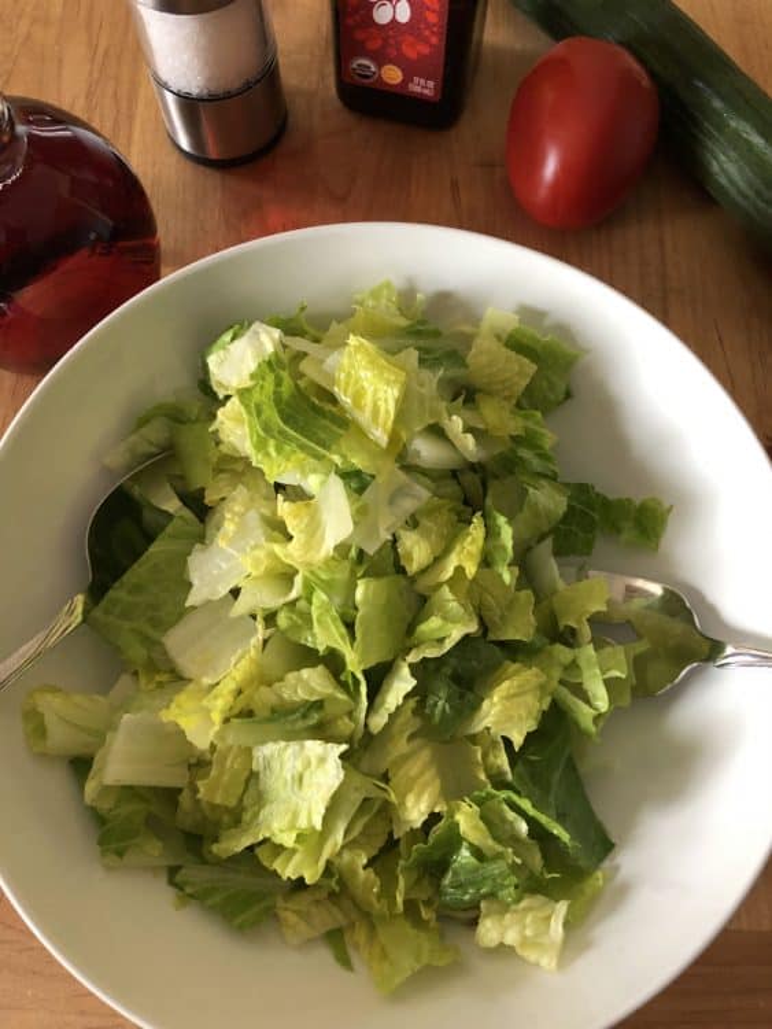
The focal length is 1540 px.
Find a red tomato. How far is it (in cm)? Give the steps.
Position in the image: (580, 132)
Edges: (550, 224), (609, 43)
Size in pixels = sqrt((609 - 550)**2 + (224 - 43)**2) = 190 px
True size ~ 7.3 cm
Distance from the camera = focal length * true size / size in pixels = 1540 * 7.3 / 190 = 59.2 cm
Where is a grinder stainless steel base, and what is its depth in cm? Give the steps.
Position in the image: (226, 120)
Edges: (166, 129), (285, 111)
Size in pixels = sqrt((285 - 166)**2 + (129 - 111)**2) = 120 px
True size ~ 4.7 cm
Distance from the camera = focal length * true size / size in pixels = 1540 * 4.7 / 120 = 60.3 cm
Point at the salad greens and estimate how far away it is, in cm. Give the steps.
Position in the image: (358, 640)
Edges: (342, 963), (386, 283)
Size in pixels = sqrt((386 - 342)**2 + (963 - 283)**2) = 681 px
True size ~ 22.6 cm
Distance from the camera = focal length * true size / size in pixels = 1540 * 22.6 / 681 = 51.1 cm
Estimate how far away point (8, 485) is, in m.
0.513
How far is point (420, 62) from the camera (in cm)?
59.7
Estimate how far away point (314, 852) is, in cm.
49.3
